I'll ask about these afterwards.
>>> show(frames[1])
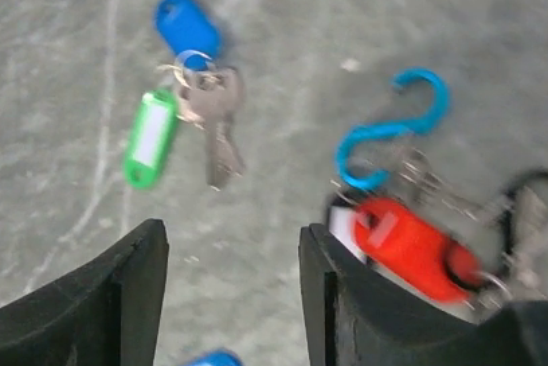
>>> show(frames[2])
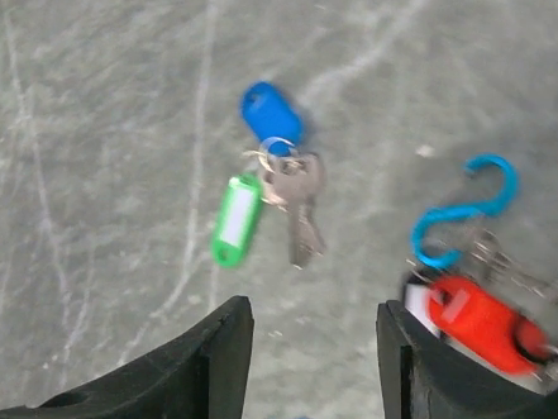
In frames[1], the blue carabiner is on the right.
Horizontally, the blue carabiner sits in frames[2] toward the right.
